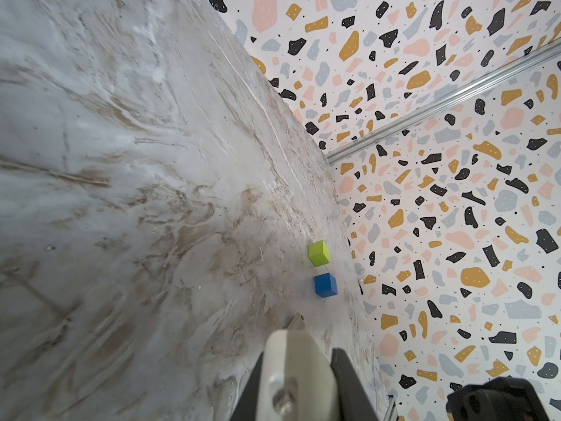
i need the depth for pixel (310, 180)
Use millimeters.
605 mm
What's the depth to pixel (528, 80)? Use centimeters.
67.5 cm
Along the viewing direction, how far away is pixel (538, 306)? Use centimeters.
55.7 cm
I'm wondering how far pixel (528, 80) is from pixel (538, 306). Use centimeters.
58.3 cm
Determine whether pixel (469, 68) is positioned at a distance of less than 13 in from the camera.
no
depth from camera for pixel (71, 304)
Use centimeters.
14.5 cm
